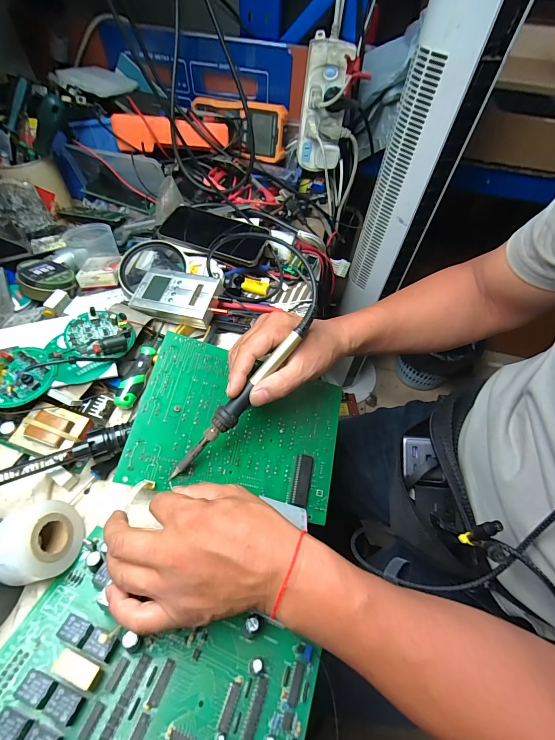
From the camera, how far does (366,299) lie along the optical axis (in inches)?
33.26

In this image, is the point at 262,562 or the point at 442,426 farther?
the point at 442,426

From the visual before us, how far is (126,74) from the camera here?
23.49 inches

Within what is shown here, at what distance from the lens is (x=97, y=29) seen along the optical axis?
54.7cm

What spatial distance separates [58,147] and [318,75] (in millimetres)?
440

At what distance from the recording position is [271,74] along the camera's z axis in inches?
23.21

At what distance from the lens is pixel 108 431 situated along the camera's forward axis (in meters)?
0.331

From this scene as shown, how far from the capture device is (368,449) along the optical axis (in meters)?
0.520

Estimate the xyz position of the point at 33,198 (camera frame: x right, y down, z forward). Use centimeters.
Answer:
(-37.1, -26.1, 51.0)

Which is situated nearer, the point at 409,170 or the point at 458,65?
the point at 458,65

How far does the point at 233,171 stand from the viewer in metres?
0.567

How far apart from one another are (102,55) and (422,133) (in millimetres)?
570

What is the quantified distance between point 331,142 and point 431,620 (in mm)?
692

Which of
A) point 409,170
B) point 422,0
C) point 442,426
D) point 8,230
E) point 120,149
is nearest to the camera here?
point 442,426

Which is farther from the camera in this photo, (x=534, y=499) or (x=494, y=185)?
(x=494, y=185)

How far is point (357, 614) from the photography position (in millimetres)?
223

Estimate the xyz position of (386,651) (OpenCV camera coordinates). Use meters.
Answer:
(0.070, 0.182, 0.216)

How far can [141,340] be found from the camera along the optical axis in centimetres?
42.8

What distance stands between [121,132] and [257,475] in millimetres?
547

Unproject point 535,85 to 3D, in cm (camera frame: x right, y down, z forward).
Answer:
(58.0, -63.8, 75.2)

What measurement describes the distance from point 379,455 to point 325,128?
1.849 ft

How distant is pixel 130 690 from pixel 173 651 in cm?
3.4

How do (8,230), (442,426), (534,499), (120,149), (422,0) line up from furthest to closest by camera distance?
(422,0)
(120,149)
(8,230)
(442,426)
(534,499)
